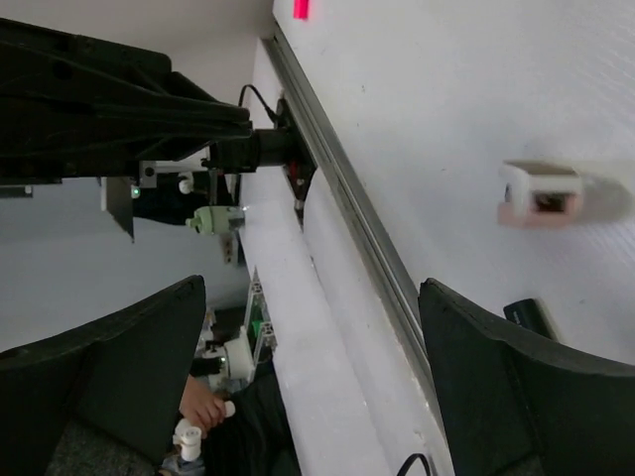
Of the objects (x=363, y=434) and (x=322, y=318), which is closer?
(x=363, y=434)

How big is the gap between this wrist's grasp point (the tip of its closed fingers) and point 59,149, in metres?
0.131

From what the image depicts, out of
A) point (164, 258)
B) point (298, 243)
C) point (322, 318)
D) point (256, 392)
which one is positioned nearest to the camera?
point (322, 318)

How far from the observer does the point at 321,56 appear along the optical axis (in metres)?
0.529

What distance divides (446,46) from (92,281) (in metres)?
3.132

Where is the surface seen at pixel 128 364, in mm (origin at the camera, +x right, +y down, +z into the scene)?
(-48, 31, 93)

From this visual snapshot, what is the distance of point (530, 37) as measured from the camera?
0.238 m

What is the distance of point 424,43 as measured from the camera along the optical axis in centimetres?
33.1

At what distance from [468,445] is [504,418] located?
0.082 ft

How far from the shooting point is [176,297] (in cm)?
12.3

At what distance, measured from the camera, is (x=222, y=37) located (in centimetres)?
76.9

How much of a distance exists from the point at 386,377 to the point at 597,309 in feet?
0.872

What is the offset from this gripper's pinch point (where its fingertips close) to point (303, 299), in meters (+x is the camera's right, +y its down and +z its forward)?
(-0.036, 0.098, 0.555)

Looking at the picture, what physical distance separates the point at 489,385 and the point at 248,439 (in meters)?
1.047

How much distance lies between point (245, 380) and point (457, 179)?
38.91 inches

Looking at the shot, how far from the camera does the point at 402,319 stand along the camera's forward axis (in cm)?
41.1

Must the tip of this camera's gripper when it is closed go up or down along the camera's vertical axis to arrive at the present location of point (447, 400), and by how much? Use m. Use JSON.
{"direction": "down", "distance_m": 0.030}

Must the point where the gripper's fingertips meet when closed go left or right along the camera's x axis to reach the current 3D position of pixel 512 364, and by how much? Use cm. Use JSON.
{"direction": "right", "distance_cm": 4.2}

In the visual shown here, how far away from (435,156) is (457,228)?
2.60 inches

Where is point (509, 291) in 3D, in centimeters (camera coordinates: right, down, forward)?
(12.9, 3.9, 27.2)

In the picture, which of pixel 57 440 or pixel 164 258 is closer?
pixel 57 440

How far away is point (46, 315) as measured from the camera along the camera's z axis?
2.756 meters

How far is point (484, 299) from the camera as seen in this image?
0.296 meters

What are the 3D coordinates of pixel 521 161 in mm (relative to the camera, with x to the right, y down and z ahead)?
(126, -48, 249)

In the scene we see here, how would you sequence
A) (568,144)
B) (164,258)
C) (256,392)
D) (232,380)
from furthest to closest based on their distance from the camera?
1. (164,258)
2. (232,380)
3. (256,392)
4. (568,144)

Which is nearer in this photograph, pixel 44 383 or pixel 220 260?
pixel 44 383

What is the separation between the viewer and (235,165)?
58.8 centimetres
